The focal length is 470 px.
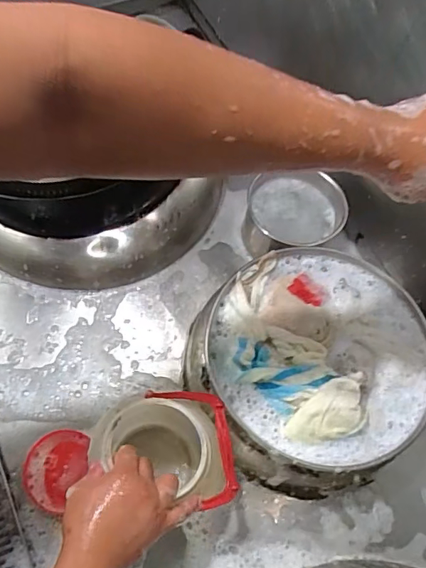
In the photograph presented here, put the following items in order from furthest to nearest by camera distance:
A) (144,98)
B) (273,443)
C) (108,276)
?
(108,276), (273,443), (144,98)

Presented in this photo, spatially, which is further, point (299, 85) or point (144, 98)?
point (299, 85)

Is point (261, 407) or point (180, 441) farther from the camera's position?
point (180, 441)

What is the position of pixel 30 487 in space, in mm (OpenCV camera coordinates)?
(-290, 322, 679)

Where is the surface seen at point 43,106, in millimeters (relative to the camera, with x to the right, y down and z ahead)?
(-99, -100, 265)

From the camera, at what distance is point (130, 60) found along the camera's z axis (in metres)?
0.277

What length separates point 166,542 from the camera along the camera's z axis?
26.99 inches

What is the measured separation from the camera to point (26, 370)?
2.515ft

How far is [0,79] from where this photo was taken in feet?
0.803

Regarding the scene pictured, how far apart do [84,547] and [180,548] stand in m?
0.305

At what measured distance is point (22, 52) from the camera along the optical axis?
24.8 centimetres

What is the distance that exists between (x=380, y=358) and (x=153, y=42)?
1.868 ft

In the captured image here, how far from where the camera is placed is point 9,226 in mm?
776

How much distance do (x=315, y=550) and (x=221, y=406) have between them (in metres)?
0.296

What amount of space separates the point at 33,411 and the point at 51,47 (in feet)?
2.072

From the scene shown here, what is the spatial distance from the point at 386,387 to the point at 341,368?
66 millimetres

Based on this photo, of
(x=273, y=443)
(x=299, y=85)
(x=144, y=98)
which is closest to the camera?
(x=144, y=98)

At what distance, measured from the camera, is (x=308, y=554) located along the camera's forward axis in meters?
0.705

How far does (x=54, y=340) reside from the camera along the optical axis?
79.6cm

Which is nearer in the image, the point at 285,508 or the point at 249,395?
the point at 249,395

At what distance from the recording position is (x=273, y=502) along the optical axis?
0.735 meters

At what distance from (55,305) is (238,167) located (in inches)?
22.35

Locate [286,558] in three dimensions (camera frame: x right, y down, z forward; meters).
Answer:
(0.105, 0.419, 0.696)
